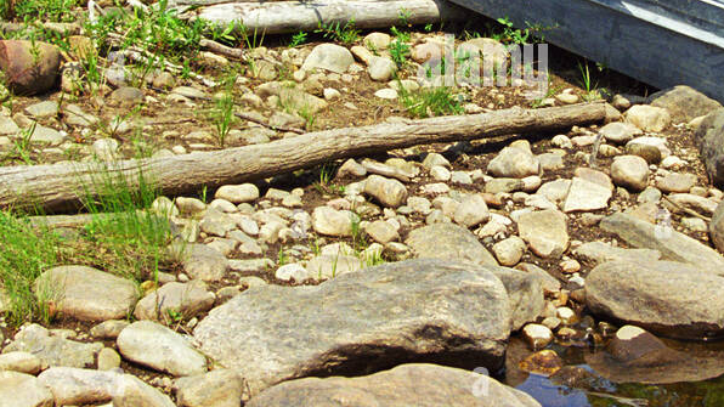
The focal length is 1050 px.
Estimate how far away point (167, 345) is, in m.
3.445
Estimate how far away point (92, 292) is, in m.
3.682
